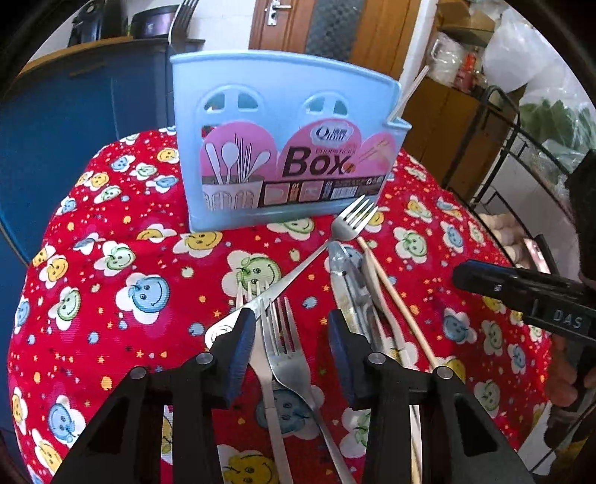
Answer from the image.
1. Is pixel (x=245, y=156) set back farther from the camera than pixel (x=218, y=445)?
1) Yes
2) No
1) Yes
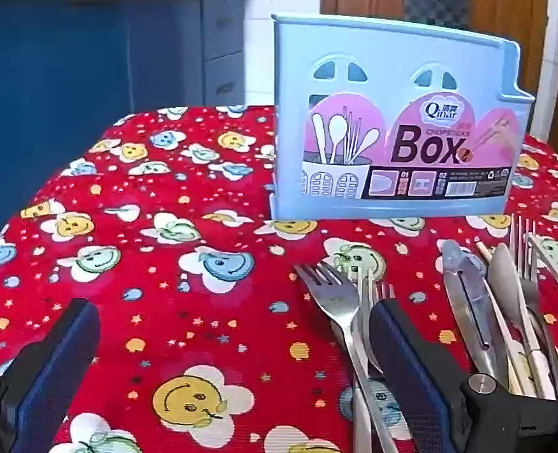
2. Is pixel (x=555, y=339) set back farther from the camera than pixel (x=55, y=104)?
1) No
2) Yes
1) No
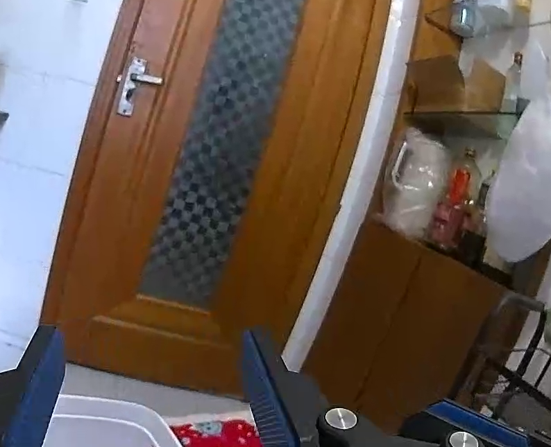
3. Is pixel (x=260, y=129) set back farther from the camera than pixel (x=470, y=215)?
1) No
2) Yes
2) Yes
